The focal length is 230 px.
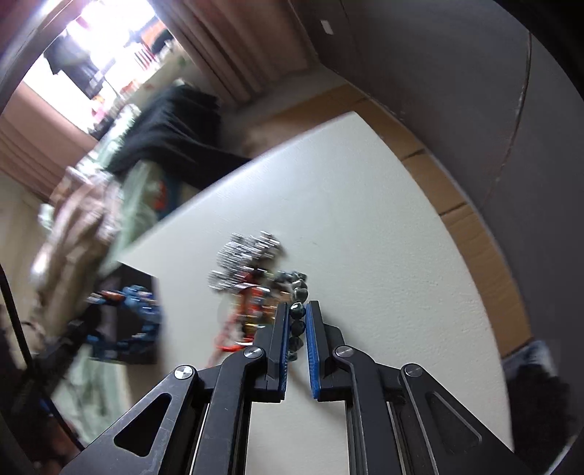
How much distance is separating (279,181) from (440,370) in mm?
219

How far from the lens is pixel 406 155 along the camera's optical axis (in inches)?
25.98

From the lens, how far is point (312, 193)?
0.201 m

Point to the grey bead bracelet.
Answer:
(296, 329)

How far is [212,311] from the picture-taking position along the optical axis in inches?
7.93

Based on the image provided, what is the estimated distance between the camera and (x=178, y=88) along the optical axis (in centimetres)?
78.5

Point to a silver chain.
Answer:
(248, 249)

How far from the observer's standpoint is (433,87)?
15.36 inches

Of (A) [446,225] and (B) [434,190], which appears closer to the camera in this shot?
(A) [446,225]

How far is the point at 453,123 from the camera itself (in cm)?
40.8

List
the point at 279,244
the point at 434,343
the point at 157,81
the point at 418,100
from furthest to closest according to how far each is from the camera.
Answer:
the point at 157,81, the point at 418,100, the point at 279,244, the point at 434,343

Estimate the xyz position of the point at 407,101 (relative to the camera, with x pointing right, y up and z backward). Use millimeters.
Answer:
(379, 506, -562)

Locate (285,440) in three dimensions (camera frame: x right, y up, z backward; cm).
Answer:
(-0.7, -14.5, -12.8)

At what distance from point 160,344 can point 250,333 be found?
0.137m

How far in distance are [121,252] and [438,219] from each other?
51.9cm

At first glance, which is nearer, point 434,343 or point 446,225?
point 434,343

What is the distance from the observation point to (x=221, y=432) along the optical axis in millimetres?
42

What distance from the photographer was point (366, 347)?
13.6cm

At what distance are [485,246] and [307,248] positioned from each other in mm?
587
